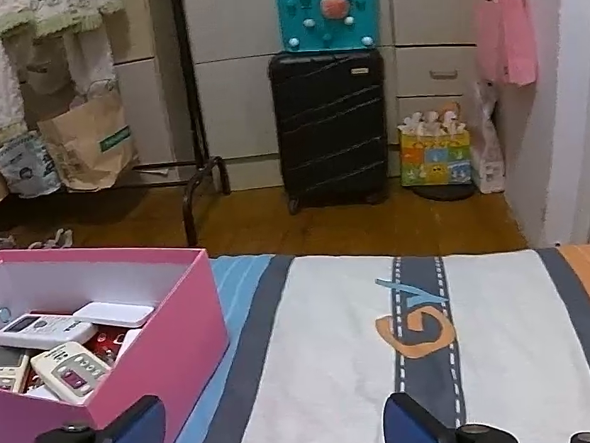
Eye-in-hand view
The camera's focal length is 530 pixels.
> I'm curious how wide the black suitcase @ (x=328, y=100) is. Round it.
35 cm wide.
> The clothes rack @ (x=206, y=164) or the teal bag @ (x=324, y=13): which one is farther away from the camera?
The clothes rack is farther.
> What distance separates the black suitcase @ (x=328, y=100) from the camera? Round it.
Approximately 155 cm.
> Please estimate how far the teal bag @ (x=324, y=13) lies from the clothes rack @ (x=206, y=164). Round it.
~64 cm
